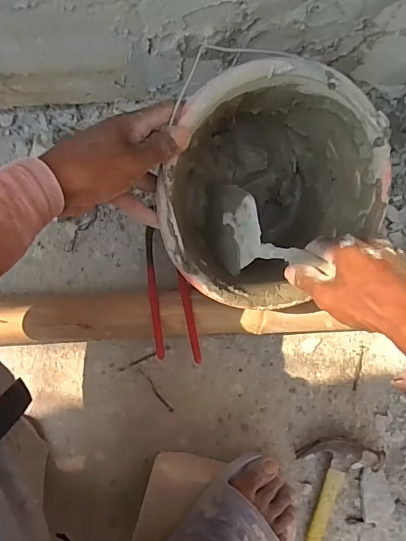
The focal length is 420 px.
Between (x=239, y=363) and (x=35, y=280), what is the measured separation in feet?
1.013

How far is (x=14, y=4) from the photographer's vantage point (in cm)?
39.4

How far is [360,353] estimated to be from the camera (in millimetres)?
599

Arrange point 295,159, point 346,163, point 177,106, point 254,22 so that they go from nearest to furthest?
point 177,106
point 254,22
point 346,163
point 295,159

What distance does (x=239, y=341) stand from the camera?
59.1 cm

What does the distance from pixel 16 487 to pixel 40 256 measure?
1.117 ft

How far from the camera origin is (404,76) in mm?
588

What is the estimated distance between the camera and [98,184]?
338 mm

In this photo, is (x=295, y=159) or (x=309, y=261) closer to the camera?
(x=309, y=261)

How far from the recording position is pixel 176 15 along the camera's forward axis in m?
0.427

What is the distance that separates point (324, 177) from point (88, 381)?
416mm

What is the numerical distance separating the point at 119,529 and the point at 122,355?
9.59 inches

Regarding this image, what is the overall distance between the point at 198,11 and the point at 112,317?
1.132 ft

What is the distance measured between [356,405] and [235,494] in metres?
0.232

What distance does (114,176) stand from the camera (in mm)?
344

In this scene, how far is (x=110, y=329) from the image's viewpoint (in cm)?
52.3

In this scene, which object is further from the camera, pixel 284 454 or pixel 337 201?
pixel 284 454

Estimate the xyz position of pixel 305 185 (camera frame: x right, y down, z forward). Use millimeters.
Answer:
(135, -110, 563)

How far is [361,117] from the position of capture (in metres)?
0.432

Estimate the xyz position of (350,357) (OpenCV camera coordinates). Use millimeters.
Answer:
(216, 128, 600)

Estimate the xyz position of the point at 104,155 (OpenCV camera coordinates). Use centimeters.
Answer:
(-7.6, -8.8, 33.7)

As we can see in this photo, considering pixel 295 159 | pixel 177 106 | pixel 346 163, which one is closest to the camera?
pixel 177 106

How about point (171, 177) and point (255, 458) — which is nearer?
point (171, 177)
